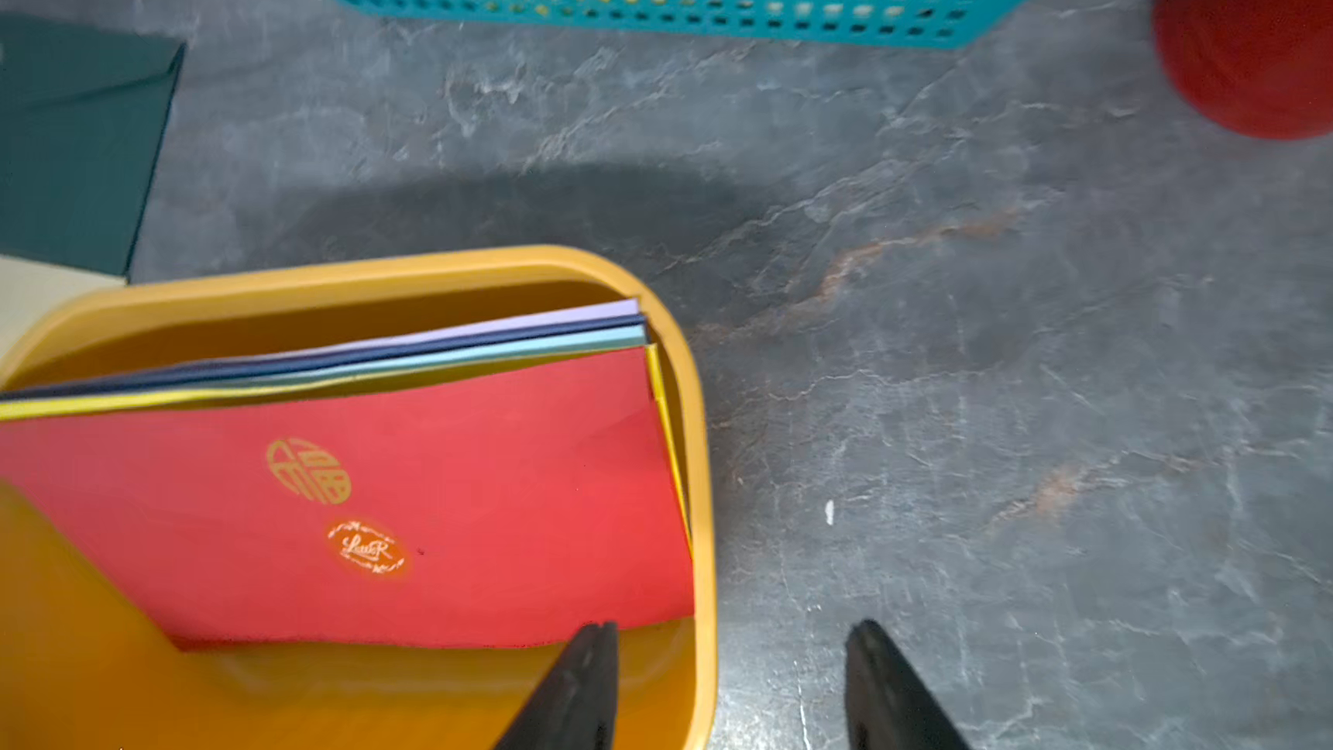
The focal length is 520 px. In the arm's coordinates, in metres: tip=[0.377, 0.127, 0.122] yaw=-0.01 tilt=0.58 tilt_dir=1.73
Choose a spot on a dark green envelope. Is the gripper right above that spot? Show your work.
Dark green envelope: pixel (121, 73)
Where the gripper would land: (765, 520)
Gap right in the image ≈ -0.318 m
Gap up in the image ≈ 0.192 m
Image right, in the arm's axes = (cos(yaw), sin(yaw)) = (cos(-0.01), sin(-0.01)) = (1.000, -0.010)
Image up, in the arm's axes = (-sin(yaw), cos(yaw)) = (0.010, 1.000)
Move = gap right × image right + gap up × image up = -0.318 × (1.000, -0.010) + 0.192 × (0.010, 1.000) = (-0.316, 0.195) m
New position = tip + move = (0.377, 0.127) + (-0.316, 0.195) = (0.061, 0.322) m
Length of the move = √((-0.316)² + 0.195²) = 0.371 m
Lined up (within 0.02 m)? 0.371 ≥ 0.02, so no
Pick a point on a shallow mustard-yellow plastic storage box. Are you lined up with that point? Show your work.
Shallow mustard-yellow plastic storage box: pixel (136, 729)
Where the gripper would land: (765, 520)
Gap right in the image ≈ -0.226 m
Gap up in the image ≈ -0.069 m
Image right, in the arm's axes = (cos(yaw), sin(yaw)) = (cos(-0.01), sin(-0.01)) = (1.000, -0.010)
Image up, in the arm's axes = (-sin(yaw), cos(yaw)) = (0.010, 1.000)
Move = gap right × image right + gap up × image up = -0.226 × (1.000, -0.010) + (-0.069) × (0.010, 1.000) = (-0.227, -0.067) m
New position = tip + move = (0.377, 0.127) + (-0.227, -0.067) = (0.150, 0.060) m
Length of the move = √((-0.227)² + (-0.067)²) = 0.237 m
Lined up (within 0.02 m)? 0.237 ≥ 0.02, so no
